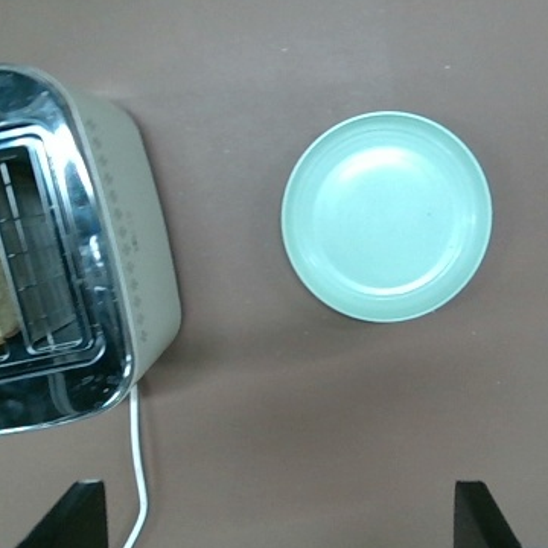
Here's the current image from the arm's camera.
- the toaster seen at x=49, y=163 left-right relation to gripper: left
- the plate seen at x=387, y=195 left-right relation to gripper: right
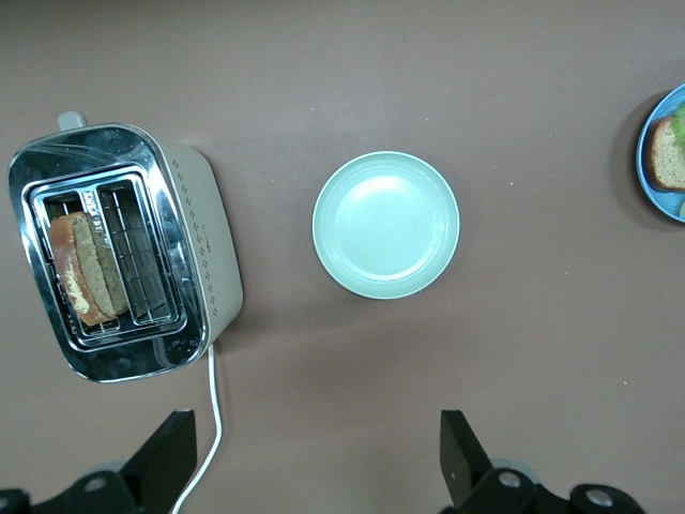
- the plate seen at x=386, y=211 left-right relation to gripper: right
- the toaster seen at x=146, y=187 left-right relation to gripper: left
